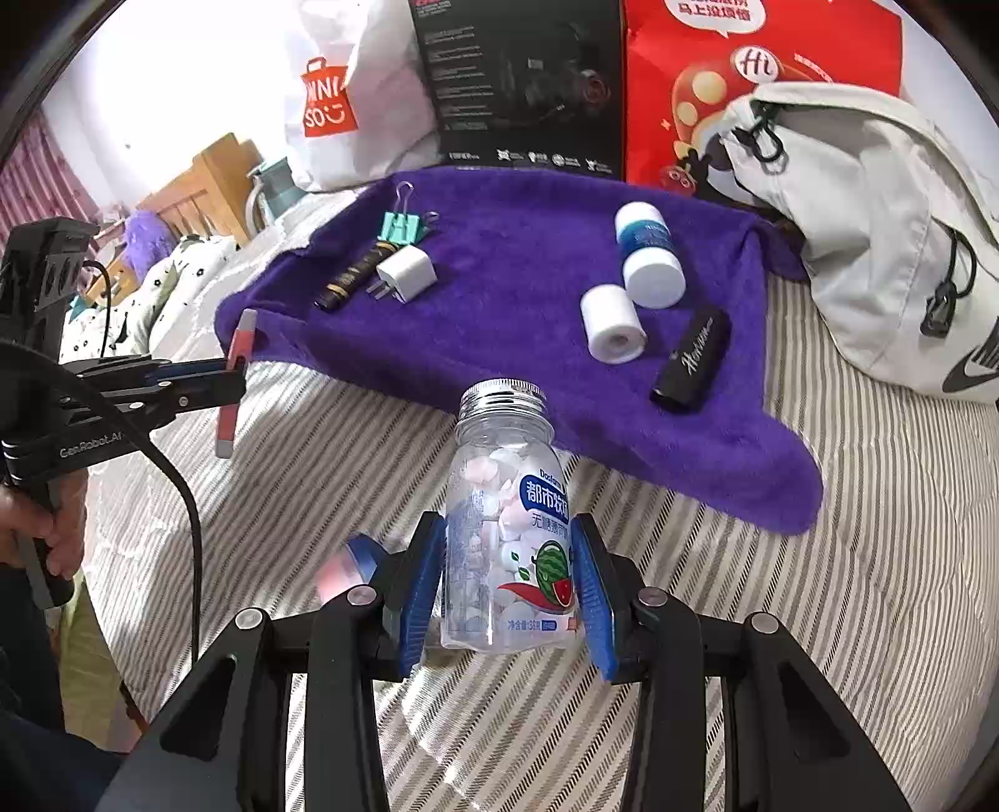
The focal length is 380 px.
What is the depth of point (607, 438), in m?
0.147
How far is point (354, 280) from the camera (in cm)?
25.8
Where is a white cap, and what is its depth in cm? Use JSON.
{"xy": [654, 272], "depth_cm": 19.0}
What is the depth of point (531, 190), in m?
0.271
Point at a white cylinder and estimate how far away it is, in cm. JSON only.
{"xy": [615, 336], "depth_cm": 18.0}
